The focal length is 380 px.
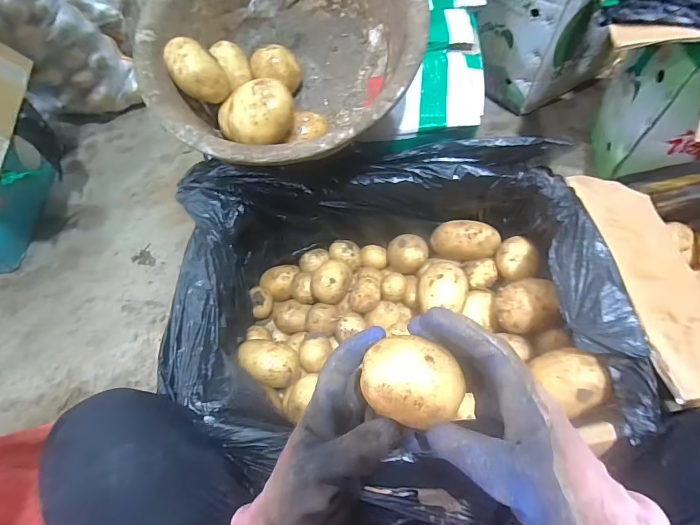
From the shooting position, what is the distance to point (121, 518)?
28.6 centimetres

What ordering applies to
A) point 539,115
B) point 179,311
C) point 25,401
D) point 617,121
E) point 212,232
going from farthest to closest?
point 539,115 → point 617,121 → point 25,401 → point 212,232 → point 179,311

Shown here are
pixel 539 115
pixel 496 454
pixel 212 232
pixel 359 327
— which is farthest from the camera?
pixel 539 115

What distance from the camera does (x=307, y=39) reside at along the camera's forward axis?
60.6cm

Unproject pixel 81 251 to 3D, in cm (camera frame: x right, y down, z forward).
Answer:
(-66.8, -2.8, 94.6)

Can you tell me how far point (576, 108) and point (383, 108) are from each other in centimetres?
96.3

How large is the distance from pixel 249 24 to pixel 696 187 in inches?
31.73

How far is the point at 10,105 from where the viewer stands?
32.22 inches

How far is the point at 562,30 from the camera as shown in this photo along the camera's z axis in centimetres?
89.6

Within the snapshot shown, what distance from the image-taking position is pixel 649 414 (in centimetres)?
35.2

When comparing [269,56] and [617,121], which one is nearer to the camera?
[269,56]

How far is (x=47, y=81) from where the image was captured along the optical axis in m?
1.042

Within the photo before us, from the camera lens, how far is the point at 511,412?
227 millimetres

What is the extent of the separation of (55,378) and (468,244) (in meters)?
0.857

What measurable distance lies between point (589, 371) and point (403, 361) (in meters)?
0.284

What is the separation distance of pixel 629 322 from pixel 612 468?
145 mm

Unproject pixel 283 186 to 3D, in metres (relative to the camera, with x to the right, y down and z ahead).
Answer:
(-0.092, -0.105, 0.526)

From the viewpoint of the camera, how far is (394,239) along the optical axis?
60.7 centimetres

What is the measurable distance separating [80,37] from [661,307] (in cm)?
140.7

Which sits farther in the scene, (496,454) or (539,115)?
(539,115)

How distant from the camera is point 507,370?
0.229 metres

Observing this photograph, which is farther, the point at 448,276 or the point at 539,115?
the point at 539,115

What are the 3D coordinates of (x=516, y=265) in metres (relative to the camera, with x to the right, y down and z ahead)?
(0.234, 0.005, 0.534)
